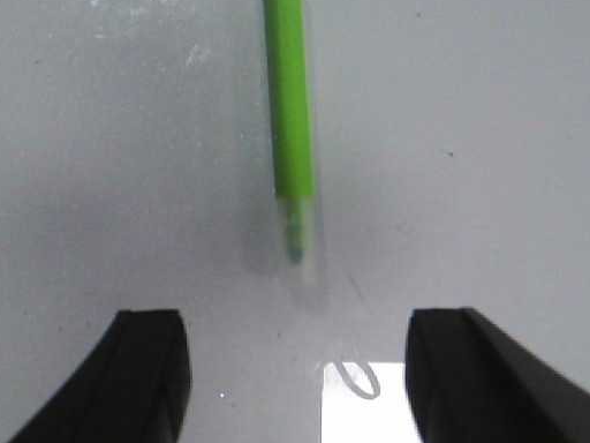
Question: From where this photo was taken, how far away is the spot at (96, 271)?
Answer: Roughly 0.236 m.

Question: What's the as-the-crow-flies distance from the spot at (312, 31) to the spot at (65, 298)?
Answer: Roughly 0.154 m.

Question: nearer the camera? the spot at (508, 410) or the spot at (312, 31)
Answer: The spot at (508, 410).

